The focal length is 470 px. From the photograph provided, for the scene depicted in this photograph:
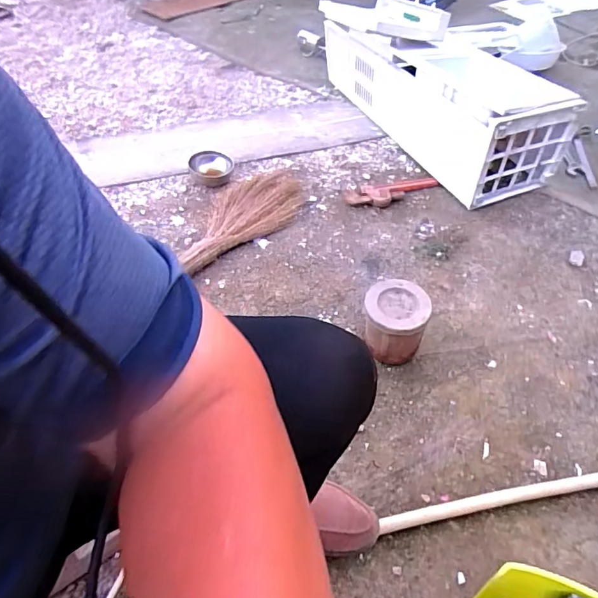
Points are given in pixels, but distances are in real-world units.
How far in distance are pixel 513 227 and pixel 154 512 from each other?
121.8 centimetres

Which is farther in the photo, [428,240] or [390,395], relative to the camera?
[428,240]

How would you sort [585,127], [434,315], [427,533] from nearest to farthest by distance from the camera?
1. [427,533]
2. [434,315]
3. [585,127]

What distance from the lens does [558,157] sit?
122.7cm

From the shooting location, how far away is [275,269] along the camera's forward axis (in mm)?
1156

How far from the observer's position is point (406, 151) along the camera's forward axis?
146.7cm

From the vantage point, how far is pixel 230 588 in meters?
0.18

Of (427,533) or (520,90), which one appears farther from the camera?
(520,90)

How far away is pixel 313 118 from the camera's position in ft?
5.30

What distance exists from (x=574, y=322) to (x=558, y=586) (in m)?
0.79

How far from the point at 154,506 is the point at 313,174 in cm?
130.1

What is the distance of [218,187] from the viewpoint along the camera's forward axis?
1.37 metres

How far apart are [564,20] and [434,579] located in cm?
236.0

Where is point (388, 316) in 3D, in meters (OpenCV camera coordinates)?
(0.169, 0.029, 0.876)

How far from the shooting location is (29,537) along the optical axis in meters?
0.30

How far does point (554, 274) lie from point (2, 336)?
1167 mm

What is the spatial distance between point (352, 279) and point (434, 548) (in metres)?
0.57

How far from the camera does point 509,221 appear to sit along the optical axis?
48.21 inches

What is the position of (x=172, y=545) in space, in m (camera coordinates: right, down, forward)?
(-0.048, 0.093, 0.191)

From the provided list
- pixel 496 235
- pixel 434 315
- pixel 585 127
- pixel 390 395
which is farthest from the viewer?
pixel 585 127

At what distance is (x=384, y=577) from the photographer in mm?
731

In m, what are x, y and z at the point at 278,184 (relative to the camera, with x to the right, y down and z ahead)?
(-0.056, -0.330, 1.305)

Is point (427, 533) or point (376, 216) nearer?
point (427, 533)
